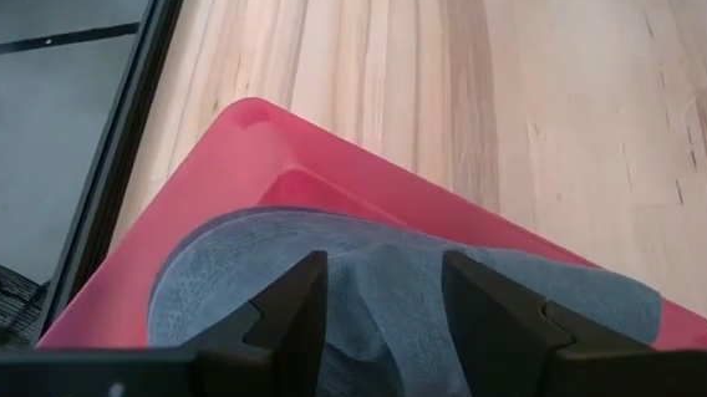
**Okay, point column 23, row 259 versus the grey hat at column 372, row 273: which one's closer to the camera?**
grey hat at column 372, row 273

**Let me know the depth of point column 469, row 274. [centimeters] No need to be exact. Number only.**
9

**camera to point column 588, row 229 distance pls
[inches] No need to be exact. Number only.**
9

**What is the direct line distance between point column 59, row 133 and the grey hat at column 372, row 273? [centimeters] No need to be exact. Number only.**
197

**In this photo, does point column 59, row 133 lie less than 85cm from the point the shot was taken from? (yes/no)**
no

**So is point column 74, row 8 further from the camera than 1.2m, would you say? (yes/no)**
yes

